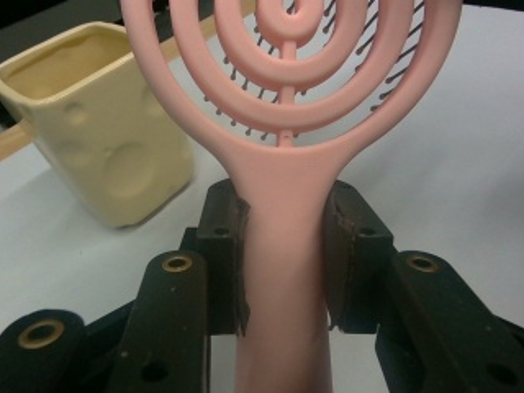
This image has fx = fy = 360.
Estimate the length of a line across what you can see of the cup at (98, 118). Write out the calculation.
True size ≈ 13.1 cm
Opposite edges: (47, 42), (158, 208)
Size in the image = √((158 - 47)² + (208 - 42)²) = 200 px
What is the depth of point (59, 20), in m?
1.48
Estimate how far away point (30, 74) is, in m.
0.23
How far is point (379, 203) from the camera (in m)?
0.24
